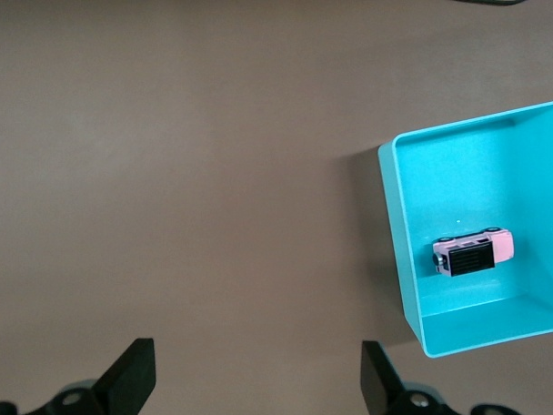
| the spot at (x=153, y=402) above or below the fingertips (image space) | below |
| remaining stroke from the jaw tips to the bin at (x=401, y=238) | 35 cm |
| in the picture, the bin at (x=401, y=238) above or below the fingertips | above |
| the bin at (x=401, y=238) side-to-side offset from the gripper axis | right by 19 cm |
